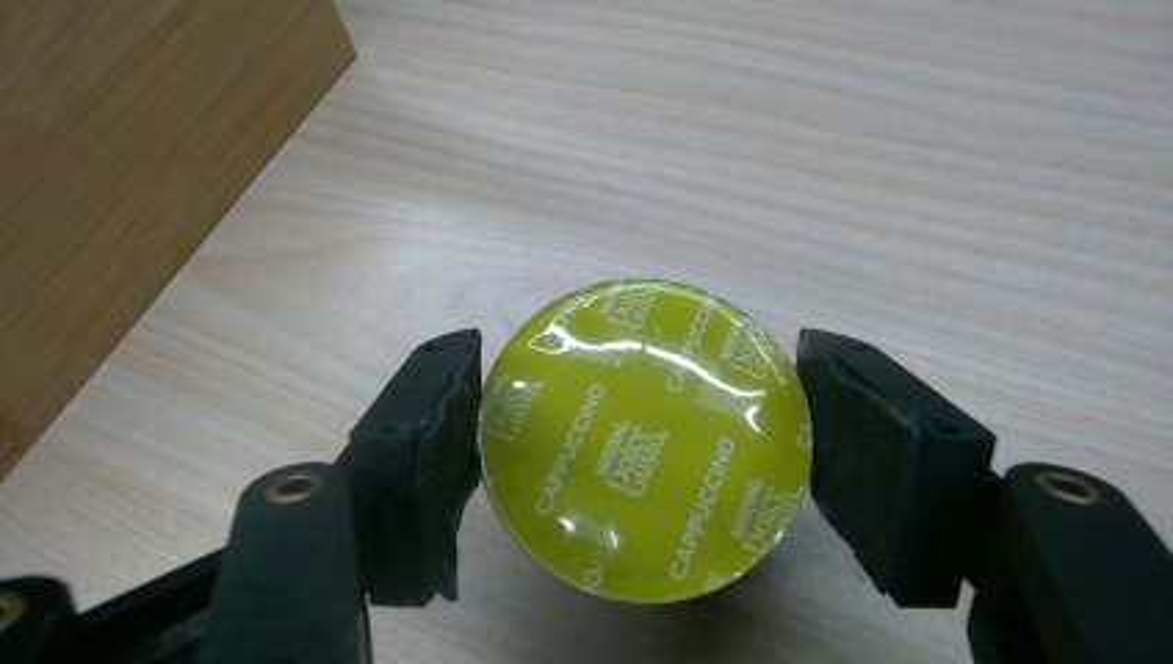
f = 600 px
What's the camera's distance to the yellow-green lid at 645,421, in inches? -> 3.2in
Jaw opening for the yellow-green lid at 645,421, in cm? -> 4.4cm
